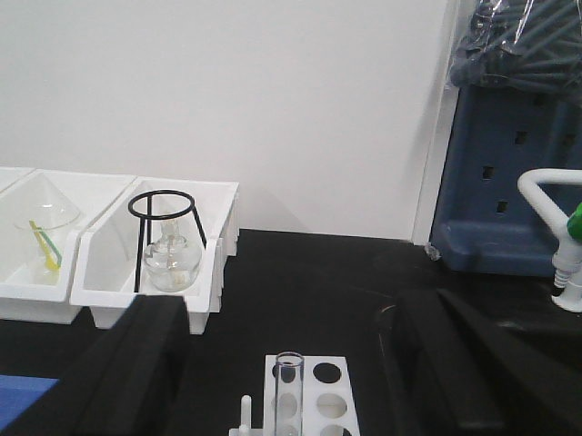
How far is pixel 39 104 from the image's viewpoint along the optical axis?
71.6 cm

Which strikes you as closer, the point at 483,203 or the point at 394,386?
the point at 394,386

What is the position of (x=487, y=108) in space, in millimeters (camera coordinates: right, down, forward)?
(277, -137, 640)

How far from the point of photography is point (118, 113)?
0.712 m

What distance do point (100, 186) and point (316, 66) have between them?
0.372m

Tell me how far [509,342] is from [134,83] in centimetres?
70.2

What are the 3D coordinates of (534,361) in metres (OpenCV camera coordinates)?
(0.040, 0.026, 0.076)

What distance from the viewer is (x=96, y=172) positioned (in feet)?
2.484

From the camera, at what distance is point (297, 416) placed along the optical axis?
329mm

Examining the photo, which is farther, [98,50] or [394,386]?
[98,50]

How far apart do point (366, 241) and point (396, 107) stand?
22.5cm

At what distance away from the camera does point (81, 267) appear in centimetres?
50.7

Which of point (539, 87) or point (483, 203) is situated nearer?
point (539, 87)

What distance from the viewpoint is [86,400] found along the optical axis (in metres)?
0.071

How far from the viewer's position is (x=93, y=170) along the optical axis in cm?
75.7

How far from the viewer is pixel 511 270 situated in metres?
0.650

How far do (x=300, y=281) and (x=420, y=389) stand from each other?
1.852 ft
